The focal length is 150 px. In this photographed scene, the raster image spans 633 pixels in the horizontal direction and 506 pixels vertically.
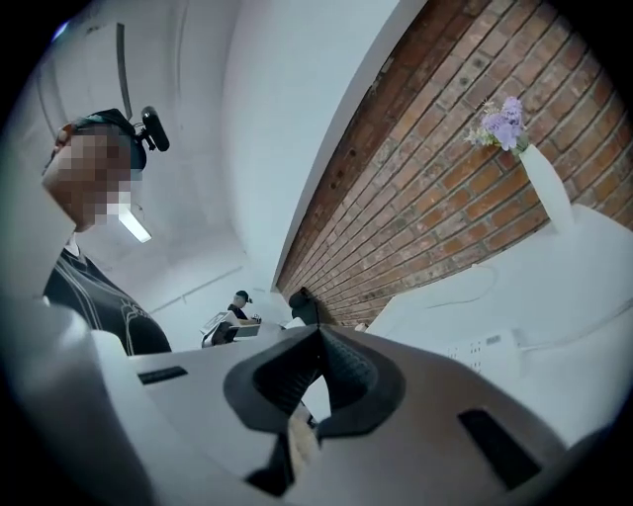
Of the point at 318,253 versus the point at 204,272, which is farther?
the point at 204,272

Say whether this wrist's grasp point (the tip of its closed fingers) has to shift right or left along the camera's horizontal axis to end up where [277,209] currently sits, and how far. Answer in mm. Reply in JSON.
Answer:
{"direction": "left", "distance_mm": 260}

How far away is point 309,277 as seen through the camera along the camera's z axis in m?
1.385

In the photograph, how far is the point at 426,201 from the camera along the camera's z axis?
16.64 inches

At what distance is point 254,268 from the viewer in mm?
2654

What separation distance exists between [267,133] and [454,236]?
1.030 metres

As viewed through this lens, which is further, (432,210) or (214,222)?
(214,222)

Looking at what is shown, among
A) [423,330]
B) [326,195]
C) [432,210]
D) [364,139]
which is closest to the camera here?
[423,330]

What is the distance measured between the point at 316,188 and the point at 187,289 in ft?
9.368

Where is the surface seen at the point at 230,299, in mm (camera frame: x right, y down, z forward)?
(-1494, 843, 2332)

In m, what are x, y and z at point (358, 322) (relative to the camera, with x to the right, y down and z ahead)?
(0.325, 0.544, 1.055)

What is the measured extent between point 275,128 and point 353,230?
689mm

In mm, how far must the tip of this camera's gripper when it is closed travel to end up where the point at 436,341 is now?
353

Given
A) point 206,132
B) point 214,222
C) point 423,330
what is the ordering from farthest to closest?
point 214,222
point 206,132
point 423,330

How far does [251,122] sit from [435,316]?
4.607ft

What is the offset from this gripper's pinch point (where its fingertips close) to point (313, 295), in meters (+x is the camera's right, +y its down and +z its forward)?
(-0.025, 0.392, 1.389)

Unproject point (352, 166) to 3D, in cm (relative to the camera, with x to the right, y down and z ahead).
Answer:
(16.0, -37.6, 59.1)

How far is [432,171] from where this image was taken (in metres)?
0.368

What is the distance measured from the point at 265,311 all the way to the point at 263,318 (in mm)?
126

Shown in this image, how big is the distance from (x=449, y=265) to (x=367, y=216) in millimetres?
390

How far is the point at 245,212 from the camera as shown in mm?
1676

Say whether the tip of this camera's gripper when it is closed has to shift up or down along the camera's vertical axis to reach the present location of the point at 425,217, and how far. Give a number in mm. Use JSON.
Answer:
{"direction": "up", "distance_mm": 173}

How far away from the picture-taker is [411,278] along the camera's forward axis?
1.902ft

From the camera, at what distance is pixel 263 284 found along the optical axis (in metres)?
2.637

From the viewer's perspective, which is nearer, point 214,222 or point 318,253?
point 318,253

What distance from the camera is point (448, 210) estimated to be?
377mm

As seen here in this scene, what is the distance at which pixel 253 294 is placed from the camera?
8.234 ft
